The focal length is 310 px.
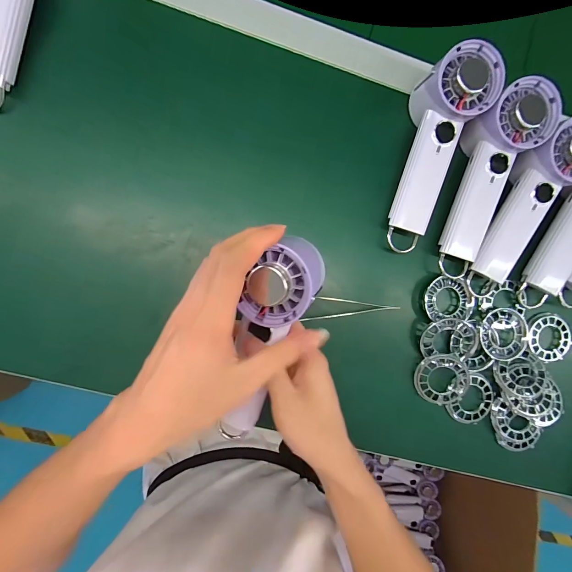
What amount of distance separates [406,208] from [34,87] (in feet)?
1.283

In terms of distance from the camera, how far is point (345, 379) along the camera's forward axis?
0.416 meters

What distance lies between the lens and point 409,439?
0.351 metres

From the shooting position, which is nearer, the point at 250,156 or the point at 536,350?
the point at 536,350

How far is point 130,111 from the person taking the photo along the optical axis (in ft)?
1.219

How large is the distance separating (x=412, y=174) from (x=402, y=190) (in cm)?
1.8

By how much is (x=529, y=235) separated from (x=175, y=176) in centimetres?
43.4

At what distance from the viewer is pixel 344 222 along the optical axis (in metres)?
0.450

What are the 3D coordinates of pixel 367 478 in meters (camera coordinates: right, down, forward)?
(0.068, 0.160, 0.257)

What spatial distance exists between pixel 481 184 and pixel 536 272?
121 millimetres

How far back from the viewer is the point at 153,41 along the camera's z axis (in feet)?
1.191

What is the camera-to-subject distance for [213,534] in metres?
0.260

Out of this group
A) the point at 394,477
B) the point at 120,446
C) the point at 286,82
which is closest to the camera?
the point at 120,446

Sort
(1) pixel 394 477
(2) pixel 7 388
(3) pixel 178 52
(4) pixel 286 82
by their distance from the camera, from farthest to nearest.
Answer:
(1) pixel 394 477 → (2) pixel 7 388 → (4) pixel 286 82 → (3) pixel 178 52

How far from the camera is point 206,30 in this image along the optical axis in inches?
15.33

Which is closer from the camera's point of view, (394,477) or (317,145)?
(317,145)

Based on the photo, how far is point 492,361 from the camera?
1.166ft

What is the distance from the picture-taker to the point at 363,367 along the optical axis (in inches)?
15.81

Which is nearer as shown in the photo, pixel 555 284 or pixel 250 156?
pixel 555 284

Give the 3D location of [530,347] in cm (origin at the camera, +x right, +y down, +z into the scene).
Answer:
(29.0, 7.3, 36.6)

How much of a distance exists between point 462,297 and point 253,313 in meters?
0.253

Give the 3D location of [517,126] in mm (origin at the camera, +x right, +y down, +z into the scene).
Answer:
(221, -152, 294)

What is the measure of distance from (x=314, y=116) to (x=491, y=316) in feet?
1.163
